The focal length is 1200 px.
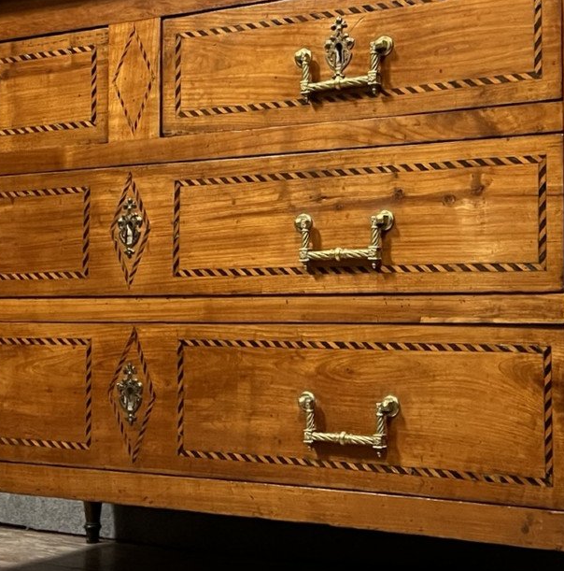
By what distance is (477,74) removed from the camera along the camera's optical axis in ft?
3.94

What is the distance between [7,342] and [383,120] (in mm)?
579

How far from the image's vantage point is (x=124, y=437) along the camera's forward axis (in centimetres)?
143

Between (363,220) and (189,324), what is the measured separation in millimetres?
254

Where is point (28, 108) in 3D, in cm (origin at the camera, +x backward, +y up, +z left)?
(-152, 22, 32)

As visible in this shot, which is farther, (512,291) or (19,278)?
(19,278)

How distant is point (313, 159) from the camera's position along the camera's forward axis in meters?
1.30

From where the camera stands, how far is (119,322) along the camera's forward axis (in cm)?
144

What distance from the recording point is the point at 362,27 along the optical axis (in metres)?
1.28

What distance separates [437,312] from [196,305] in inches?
11.8

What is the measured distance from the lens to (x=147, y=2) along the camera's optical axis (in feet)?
4.69

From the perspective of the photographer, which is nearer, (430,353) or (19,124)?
(430,353)

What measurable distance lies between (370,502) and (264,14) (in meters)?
0.55

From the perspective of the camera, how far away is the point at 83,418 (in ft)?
4.78

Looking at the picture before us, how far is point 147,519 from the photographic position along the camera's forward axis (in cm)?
213

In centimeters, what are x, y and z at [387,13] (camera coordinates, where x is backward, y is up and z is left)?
(-126, 29, -11)

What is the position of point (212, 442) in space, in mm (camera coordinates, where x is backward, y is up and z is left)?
(-1365, -176, 78)

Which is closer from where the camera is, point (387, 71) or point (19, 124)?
point (387, 71)

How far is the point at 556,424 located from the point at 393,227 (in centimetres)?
26

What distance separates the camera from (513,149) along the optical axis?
118cm

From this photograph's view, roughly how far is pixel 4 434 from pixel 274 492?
397 millimetres
